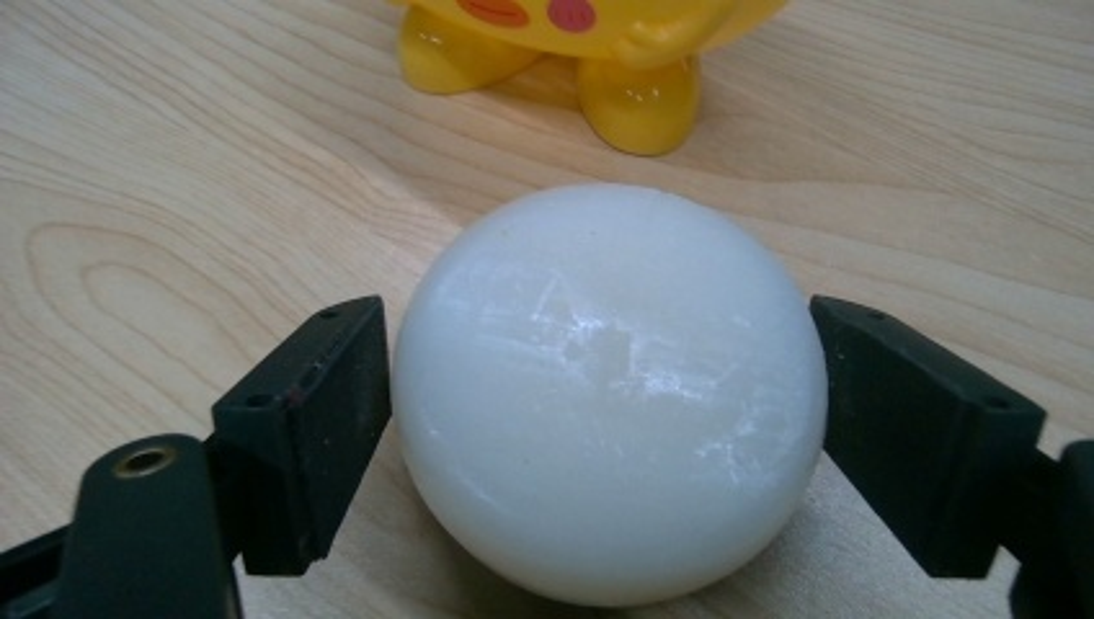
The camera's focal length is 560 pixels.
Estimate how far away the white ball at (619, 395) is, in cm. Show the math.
Physical size ≈ 6.0 cm
Edge pixels: (393, 395), (824, 395)
Size in the image = 824 - 393 = 431 px
Depth = focal length · physical size / size in the image = 560 · 6.0 / 431 = 7.8 cm
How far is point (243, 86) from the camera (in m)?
0.164
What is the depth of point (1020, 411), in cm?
6.2
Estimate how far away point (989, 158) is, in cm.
14.6
